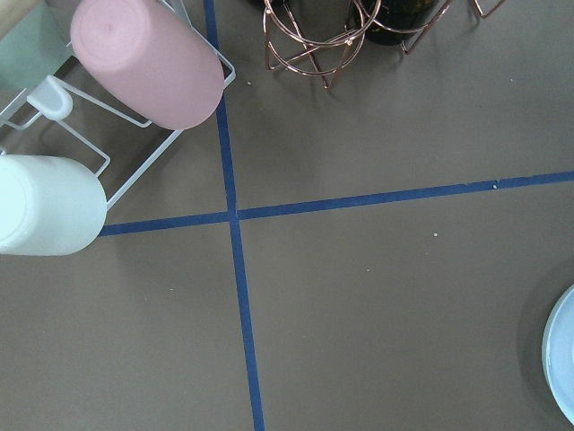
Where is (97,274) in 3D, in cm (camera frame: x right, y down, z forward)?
(-18.2, 5.5, 39.9)

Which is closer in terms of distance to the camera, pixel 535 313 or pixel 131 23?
pixel 131 23

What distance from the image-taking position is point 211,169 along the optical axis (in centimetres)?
40.5

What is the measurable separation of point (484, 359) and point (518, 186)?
176mm

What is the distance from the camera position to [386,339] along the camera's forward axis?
40.8 cm

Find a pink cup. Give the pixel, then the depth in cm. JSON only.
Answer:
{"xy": [148, 58], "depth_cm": 25.3}

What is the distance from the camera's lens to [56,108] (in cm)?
24.3

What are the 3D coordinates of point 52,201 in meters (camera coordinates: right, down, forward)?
(-0.149, -0.010, 0.265)

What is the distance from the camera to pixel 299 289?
1.332ft

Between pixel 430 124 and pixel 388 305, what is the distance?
0.184 metres

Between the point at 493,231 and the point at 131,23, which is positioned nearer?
the point at 131,23

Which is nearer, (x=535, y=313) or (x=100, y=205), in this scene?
(x=100, y=205)

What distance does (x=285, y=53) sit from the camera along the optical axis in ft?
1.340

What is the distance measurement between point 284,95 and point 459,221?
8.38 inches

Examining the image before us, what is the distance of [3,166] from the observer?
0.825 feet

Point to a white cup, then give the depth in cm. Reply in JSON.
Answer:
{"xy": [45, 204], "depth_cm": 26.0}

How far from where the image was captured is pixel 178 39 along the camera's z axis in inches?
10.64

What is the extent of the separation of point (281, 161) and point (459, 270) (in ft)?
0.679

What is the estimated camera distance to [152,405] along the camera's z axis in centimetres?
40.0
